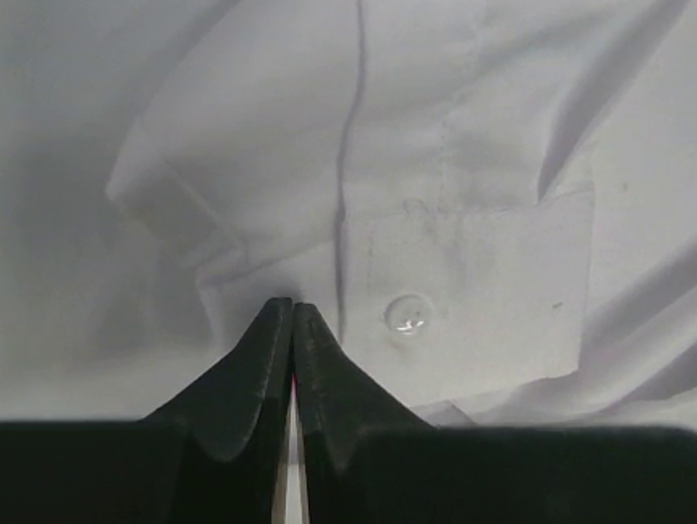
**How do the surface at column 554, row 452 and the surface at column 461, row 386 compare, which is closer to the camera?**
the surface at column 554, row 452

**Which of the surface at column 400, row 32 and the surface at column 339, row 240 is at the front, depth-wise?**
the surface at column 400, row 32

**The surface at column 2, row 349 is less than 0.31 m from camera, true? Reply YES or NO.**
YES

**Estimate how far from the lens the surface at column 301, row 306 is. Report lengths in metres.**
0.137 m

